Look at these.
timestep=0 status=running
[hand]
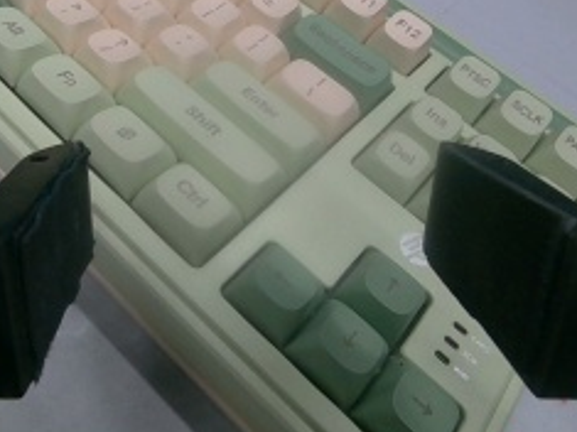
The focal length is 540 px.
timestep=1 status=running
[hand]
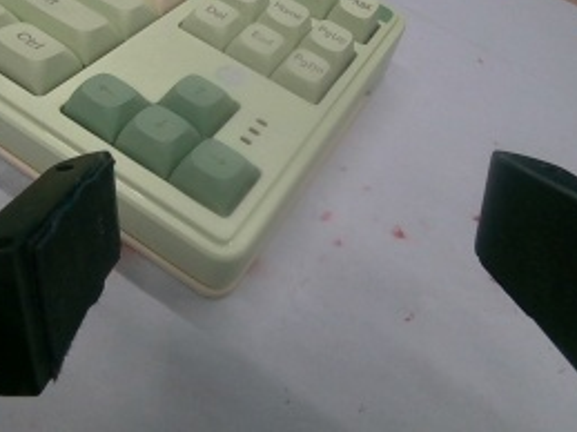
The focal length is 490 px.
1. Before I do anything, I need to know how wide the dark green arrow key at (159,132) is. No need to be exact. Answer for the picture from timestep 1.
17 mm
